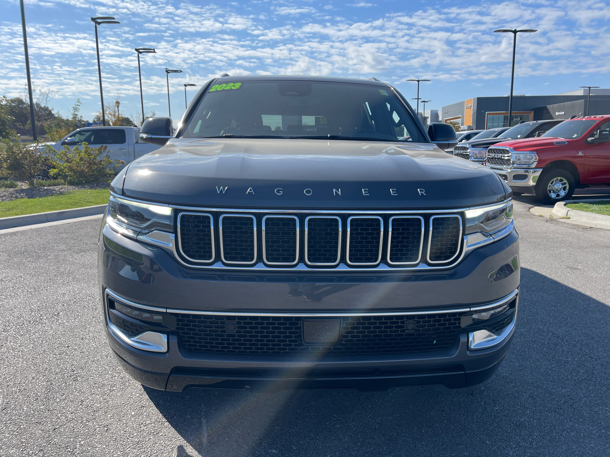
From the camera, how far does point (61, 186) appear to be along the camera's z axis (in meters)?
13.2

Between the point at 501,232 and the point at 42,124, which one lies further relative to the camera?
the point at 42,124

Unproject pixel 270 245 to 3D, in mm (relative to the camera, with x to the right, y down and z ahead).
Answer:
(-146, 70, 1948)

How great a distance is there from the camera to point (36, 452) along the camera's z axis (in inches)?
84.0

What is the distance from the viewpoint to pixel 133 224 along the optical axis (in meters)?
2.07

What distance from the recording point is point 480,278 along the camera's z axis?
6.67ft

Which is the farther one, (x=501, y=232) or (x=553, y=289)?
(x=553, y=289)

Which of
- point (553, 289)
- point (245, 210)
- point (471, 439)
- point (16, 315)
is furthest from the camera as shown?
point (553, 289)

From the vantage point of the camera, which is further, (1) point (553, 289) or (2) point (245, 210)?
(1) point (553, 289)

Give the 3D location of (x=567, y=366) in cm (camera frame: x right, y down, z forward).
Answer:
(171, 90, 300)

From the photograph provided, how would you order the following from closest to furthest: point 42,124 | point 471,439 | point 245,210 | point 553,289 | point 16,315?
point 245,210 → point 471,439 → point 16,315 → point 553,289 → point 42,124

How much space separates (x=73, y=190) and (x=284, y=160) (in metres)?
12.0

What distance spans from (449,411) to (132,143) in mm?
15633

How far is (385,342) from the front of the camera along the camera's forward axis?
6.62 feet

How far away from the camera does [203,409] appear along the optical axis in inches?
98.9

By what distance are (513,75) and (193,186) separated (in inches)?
1305

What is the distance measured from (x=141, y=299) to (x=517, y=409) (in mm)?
2070

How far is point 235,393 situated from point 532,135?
13248 millimetres

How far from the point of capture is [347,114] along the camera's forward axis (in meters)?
3.46

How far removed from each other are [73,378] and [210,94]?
2280 mm

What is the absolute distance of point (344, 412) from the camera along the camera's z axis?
2492mm

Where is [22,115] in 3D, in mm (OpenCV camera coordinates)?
(-35406, -14110, 57781)

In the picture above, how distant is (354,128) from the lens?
11.0 ft
